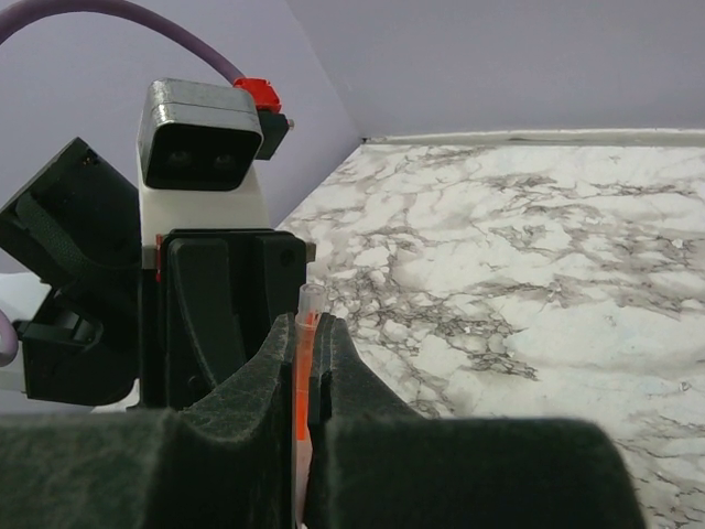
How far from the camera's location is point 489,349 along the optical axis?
0.457 meters

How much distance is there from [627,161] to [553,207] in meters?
0.098

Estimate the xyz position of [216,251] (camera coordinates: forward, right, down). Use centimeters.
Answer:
(18.7, -5.4, -0.5)

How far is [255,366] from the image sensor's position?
3.96 inches

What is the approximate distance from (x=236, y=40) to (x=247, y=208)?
689mm

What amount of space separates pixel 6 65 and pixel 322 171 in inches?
20.85

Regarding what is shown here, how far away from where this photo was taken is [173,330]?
0.614 feet

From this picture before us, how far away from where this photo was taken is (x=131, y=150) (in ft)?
2.350

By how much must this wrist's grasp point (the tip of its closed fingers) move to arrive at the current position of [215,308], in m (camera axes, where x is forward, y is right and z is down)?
(0.035, -0.041, -0.002)

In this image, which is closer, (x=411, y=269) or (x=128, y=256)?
(x=128, y=256)

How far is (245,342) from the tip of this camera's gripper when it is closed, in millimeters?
68

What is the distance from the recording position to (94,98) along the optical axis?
0.671 meters

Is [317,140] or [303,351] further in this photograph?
[317,140]

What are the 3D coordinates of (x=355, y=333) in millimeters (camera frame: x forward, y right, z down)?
(560, 3, 81)

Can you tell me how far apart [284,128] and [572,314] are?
0.347 m

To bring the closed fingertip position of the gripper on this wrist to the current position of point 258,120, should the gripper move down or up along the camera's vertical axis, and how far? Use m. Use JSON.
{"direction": "up", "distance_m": 0.076}

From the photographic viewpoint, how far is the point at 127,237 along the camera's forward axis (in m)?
0.246

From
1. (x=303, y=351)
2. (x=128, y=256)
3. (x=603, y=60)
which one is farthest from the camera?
(x=603, y=60)

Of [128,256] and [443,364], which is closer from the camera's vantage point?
[128,256]

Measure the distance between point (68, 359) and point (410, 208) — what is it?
0.507m

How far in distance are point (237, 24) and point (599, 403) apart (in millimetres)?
757

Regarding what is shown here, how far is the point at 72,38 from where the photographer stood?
64.2cm

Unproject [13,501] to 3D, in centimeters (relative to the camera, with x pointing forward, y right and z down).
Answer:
(2.9, -2.2, 1.5)

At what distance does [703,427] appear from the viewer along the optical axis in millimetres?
332

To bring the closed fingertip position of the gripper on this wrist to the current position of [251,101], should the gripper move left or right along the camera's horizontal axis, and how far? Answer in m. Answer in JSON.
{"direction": "left", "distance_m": 0.028}

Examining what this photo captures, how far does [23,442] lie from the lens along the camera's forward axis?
1.25 inches

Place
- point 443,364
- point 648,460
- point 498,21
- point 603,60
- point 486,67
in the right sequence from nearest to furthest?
point 648,460
point 443,364
point 603,60
point 498,21
point 486,67
